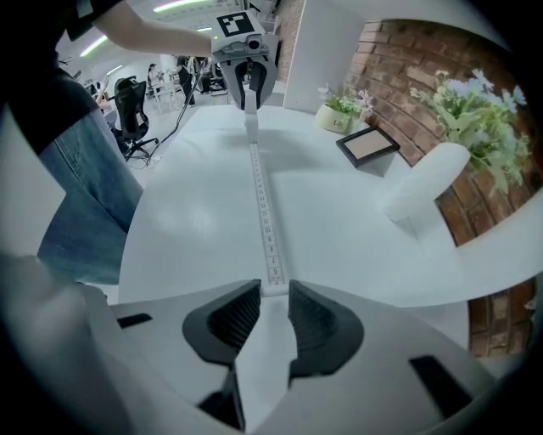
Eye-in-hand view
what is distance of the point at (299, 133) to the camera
about 34.0cm
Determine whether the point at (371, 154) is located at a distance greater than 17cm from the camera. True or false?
true
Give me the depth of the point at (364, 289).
about 15.0cm
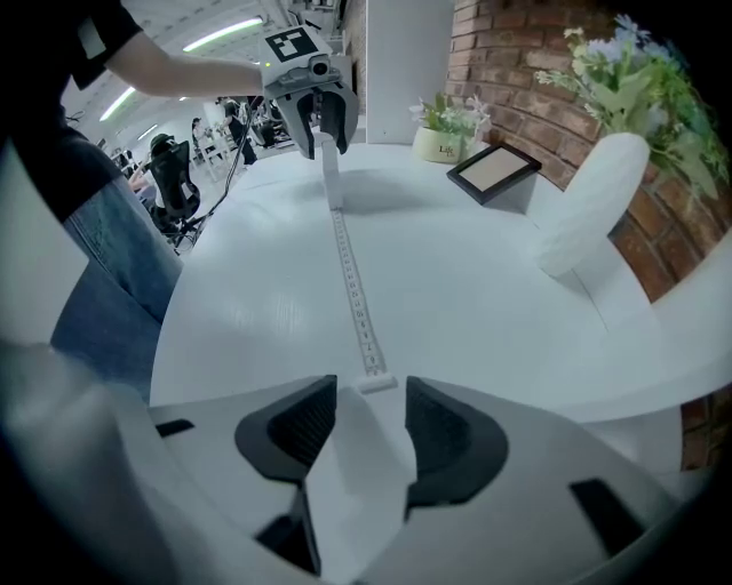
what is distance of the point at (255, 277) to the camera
about 16.4cm
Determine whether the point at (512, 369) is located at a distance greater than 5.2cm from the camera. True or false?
true
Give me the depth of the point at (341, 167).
about 32.4cm
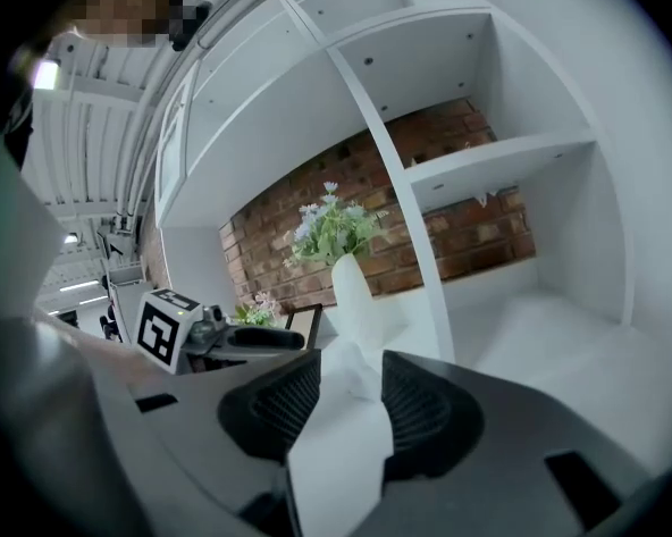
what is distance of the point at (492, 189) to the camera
about 24.5cm
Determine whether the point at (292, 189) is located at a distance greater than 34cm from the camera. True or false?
true
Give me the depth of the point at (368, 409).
about 18.2cm
